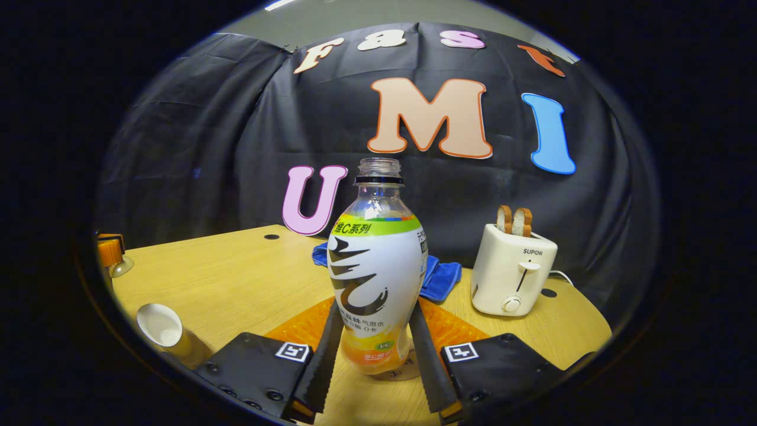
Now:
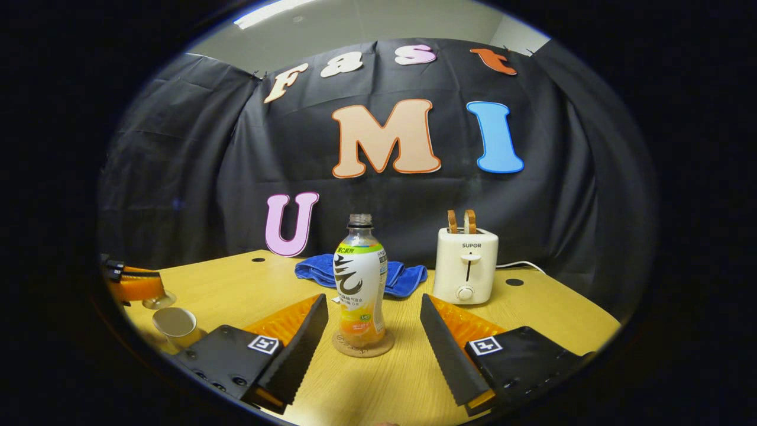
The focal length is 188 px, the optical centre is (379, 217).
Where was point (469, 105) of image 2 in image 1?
[524, 96]
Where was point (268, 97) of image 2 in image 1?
[298, 68]
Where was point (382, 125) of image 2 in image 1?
[429, 101]
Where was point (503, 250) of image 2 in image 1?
hidden
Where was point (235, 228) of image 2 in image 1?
[250, 199]
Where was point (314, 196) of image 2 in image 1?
[343, 171]
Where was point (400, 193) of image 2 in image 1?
[443, 177]
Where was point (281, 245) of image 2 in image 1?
[299, 222]
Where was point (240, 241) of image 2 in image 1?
[254, 214]
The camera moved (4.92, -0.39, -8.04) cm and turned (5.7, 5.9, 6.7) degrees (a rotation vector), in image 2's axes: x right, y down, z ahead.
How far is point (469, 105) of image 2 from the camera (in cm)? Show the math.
In image 1: (524, 96)
Lens distortion: too large to triangulate
Depth ≈ 50.1 cm
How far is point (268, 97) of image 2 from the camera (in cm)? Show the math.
In image 1: (298, 68)
Lens distortion: too large to triangulate
Depth ≈ 75.5 cm
